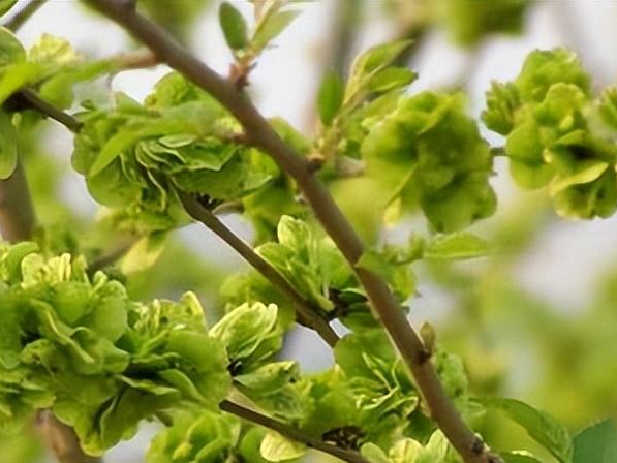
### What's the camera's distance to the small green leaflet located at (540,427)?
Approximately 57.8 centimetres

